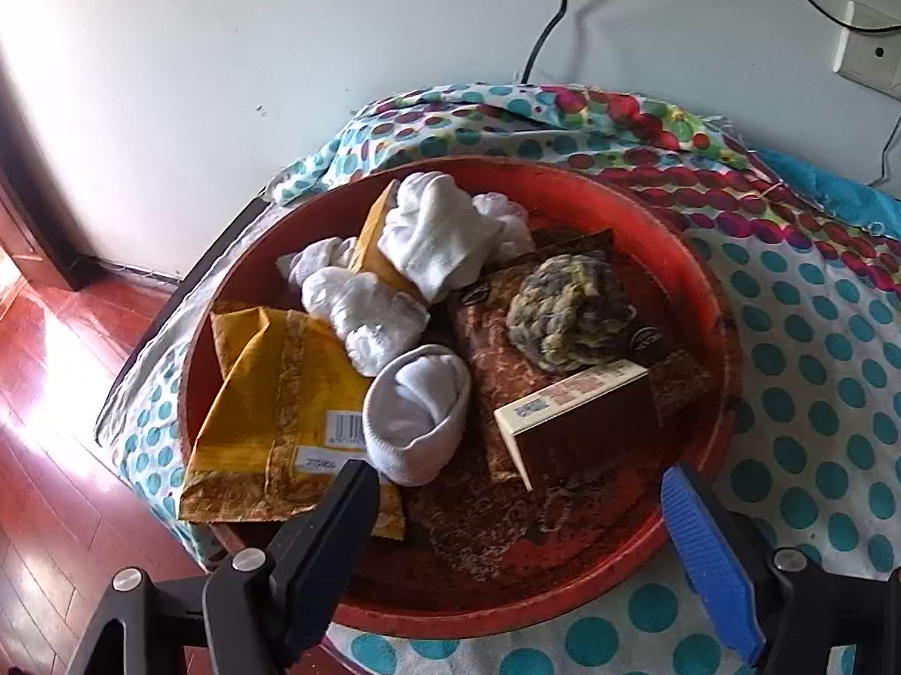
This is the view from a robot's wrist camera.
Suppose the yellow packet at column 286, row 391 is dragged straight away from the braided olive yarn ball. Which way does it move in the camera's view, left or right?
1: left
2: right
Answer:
1
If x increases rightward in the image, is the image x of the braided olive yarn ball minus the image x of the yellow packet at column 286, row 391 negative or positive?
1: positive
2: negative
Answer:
1
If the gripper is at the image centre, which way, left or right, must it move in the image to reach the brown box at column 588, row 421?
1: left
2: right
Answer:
2
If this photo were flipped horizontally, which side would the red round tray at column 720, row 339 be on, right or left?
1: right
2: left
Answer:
2
